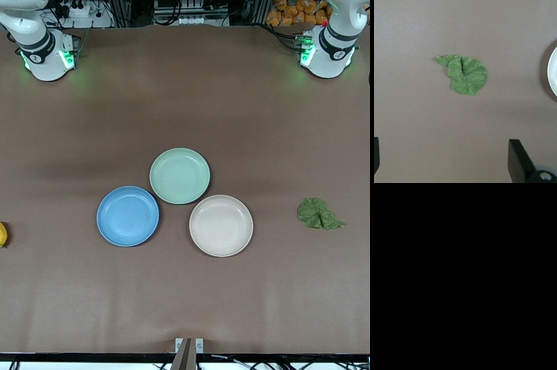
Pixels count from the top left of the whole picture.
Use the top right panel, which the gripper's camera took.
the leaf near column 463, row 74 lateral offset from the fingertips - right 2.5 cm
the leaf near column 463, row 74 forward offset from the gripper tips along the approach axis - 42.1 cm
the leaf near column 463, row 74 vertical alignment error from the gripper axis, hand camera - up 0.6 cm
